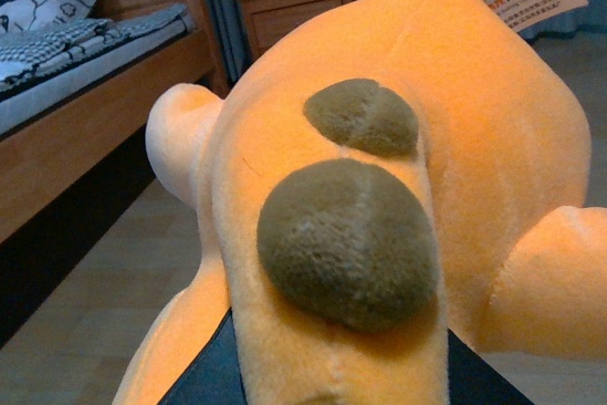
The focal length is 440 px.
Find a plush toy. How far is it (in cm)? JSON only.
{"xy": [388, 95], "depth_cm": 7.3}
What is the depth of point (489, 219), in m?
0.107
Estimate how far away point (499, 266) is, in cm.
10.8
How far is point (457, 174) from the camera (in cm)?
10.5
